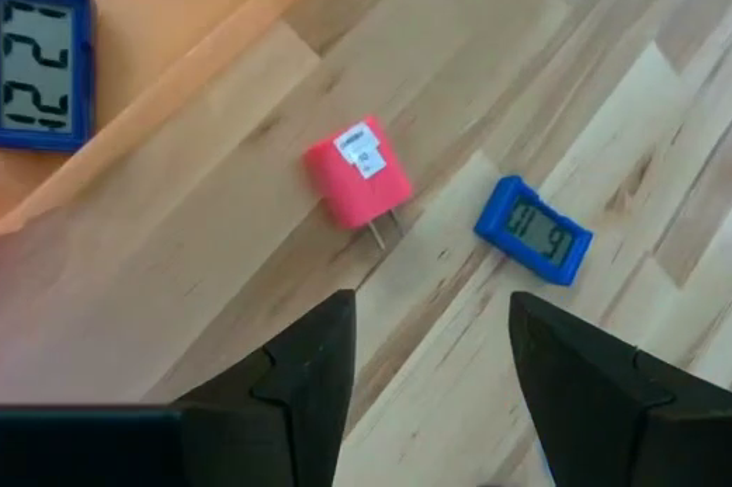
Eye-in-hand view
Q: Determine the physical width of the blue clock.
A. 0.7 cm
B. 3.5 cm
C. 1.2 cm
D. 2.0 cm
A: B
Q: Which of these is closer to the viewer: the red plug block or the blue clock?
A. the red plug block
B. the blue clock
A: A
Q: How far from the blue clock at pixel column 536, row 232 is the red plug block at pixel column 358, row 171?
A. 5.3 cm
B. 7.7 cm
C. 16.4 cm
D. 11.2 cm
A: D
